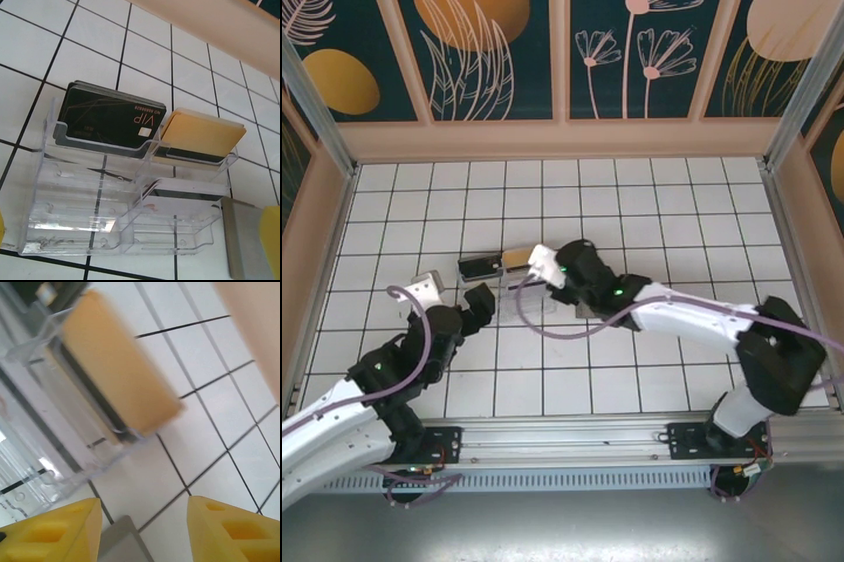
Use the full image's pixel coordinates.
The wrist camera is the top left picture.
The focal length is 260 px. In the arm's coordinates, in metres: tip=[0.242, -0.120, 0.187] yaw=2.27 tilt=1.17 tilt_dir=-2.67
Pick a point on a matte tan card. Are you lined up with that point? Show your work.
Matte tan card: pixel (202, 136)
Spot straight below the gripper: (33, 275)
Error right in the picture ≈ 0.114 m
Error up in the picture ≈ 0.113 m
Picture right, in the arm's axes = (cos(yaw), sin(yaw)) = (cos(2.27), sin(2.27)) = (-0.644, 0.765)
Picture up, in the arm's axes = (-sin(yaw), cos(yaw)) = (-0.765, -0.644)
Move = error right × picture right + error up × picture up = 0.114 × (-0.644, 0.765) + 0.113 × (-0.765, -0.644) = (-0.160, 0.014) m
New position = tip + move = (0.242, -0.120) + (-0.160, 0.014) = (0.082, -0.106) m
Distance to move = √((-0.160)² + 0.014²) = 0.161 m
Lined up (within 0.02 m)? 0.161 ≥ 0.02, so no
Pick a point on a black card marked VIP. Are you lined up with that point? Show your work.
Black card marked VIP: pixel (110, 118)
Spot straight below the gripper: (33, 275)
Error right in the picture ≈ 0.021 m
Error up in the picture ≈ 0.105 m
Picture right, in the arm's axes = (cos(yaw), sin(yaw)) = (cos(2.27), sin(2.27)) = (-0.644, 0.765)
Picture up, in the arm's axes = (-sin(yaw), cos(yaw)) = (-0.765, -0.644)
Move = error right × picture right + error up × picture up = 0.021 × (-0.644, 0.765) + 0.105 × (-0.765, -0.644) = (-0.094, -0.052) m
New position = tip + move = (0.242, -0.120) + (-0.094, -0.052) = (0.148, -0.172) m
Distance to move = √((-0.094)² + (-0.052)²) = 0.107 m
Lined up (within 0.02 m)? 0.107 ≥ 0.02, so no
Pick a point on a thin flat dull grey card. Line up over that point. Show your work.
Thin flat dull grey card: pixel (245, 243)
Spot straight below the gripper: (33, 275)
Error right in the picture ≈ 0.251 m
Error up in the picture ≈ 0.047 m
Picture right, in the arm's axes = (cos(yaw), sin(yaw)) = (cos(2.27), sin(2.27)) = (-0.644, 0.765)
Picture up, in the arm's axes = (-sin(yaw), cos(yaw)) = (-0.765, -0.644)
Move = error right × picture right + error up × picture up = 0.251 × (-0.644, 0.765) + 0.047 × (-0.765, -0.644) = (-0.198, 0.162) m
New position = tip + move = (0.242, -0.120) + (-0.198, 0.162) = (0.044, 0.042) m
Distance to move = √((-0.198)² + 0.162²) = 0.256 m
Lined up before moving (within 0.02 m)? 0.256 ≥ 0.02, so no
